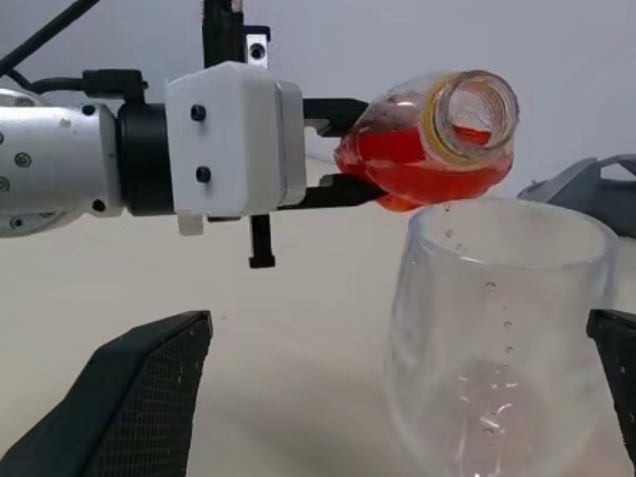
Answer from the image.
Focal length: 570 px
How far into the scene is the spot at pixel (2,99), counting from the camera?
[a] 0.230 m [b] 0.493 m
[a]
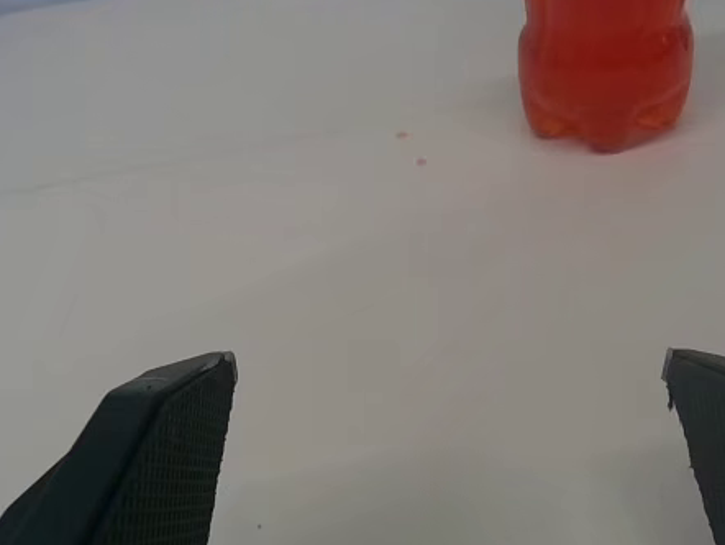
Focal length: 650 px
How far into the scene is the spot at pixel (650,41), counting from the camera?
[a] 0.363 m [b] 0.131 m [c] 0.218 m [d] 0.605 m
[c]
